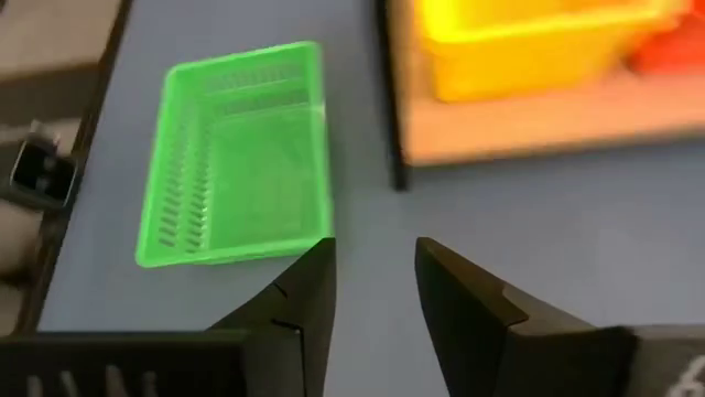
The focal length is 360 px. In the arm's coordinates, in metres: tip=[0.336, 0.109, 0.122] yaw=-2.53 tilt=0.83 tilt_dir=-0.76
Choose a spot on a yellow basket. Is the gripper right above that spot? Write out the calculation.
Yellow basket: pixel (541, 40)
Where the gripper would land: (410, 313)
Offset right in the picture ≈ 0.081 m
Offset up in the picture ≈ 0.124 m
Picture right, in the arm's axes = (cos(yaw), sin(yaw)) = (cos(-2.53), sin(-2.53)) = (-0.819, -0.574)
Picture up, in the arm's axes = (-sin(yaw), cos(yaw)) = (0.574, -0.819)
Move = offset right * picture right + offset up * picture up = 0.081 * (-0.819, -0.574) + 0.124 * (0.574, -0.819) = (0.005, -0.148) m
Goal = tip + move = (0.336, 0.109) + (0.005, -0.148) = (0.341, -0.039) m
Length of the move = sqrt(0.005^2 + (-0.148)^2) = 0.148 m
Lined up (within 0.02 m)? 0.148 >= 0.02, so no
